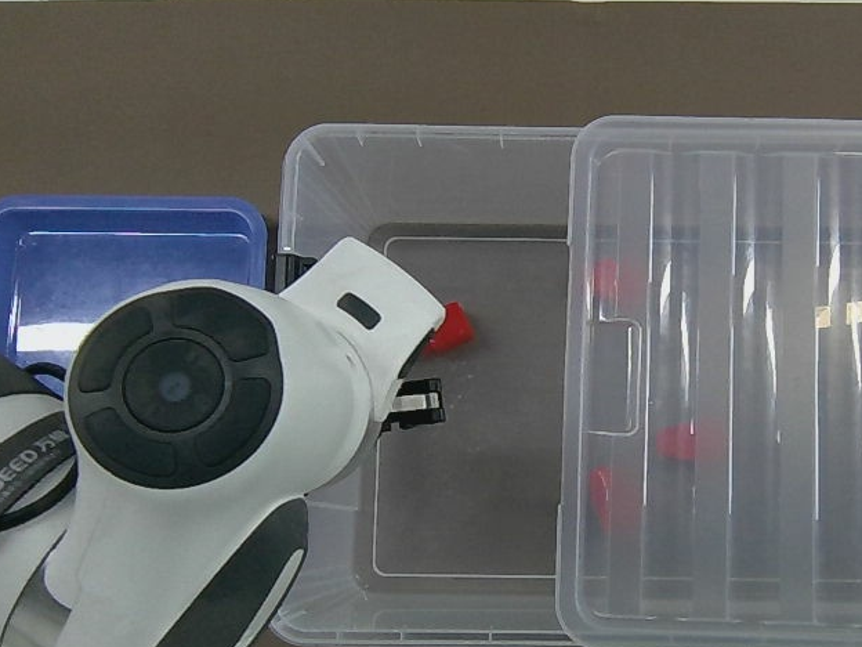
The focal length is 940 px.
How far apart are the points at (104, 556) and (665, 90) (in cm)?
70.9
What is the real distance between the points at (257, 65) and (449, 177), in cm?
21.2
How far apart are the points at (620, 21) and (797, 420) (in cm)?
44.7
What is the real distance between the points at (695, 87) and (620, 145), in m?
0.228
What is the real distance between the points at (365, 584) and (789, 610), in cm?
38.0
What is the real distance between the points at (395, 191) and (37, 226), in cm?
32.5
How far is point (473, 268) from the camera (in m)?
0.873
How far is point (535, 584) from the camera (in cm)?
83.9
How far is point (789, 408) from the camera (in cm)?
68.0
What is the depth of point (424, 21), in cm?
89.1
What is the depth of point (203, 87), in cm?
88.7
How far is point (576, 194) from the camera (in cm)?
69.5
